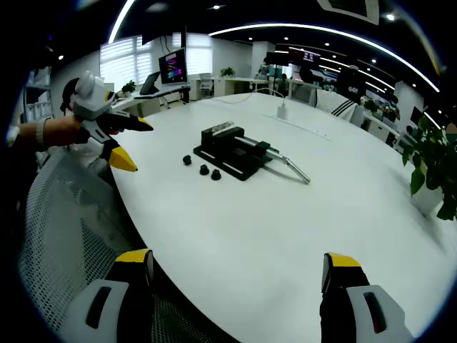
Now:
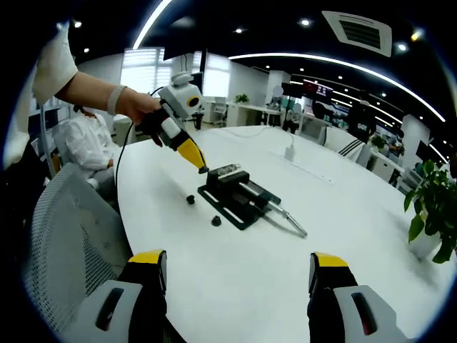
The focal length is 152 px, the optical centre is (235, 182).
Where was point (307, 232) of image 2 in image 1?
[310, 178]
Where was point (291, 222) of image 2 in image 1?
[293, 169]
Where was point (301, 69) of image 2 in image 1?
[286, 38]
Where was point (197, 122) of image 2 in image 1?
[184, 96]
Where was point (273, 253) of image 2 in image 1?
[279, 200]
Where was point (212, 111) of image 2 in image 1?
[198, 88]
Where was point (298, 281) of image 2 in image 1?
[310, 227]
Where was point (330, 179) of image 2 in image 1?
[325, 135]
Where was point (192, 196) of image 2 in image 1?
[188, 157]
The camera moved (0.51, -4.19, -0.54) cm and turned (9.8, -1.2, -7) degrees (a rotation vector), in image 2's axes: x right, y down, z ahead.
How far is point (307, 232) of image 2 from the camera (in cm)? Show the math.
In image 1: (310, 178)
Lens distortion: too large to triangulate
Depth by eye ≈ 27.0 cm
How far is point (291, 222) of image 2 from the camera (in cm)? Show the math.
In image 1: (293, 169)
Lens distortion: too large to triangulate
Depth by eye ≈ 26.0 cm
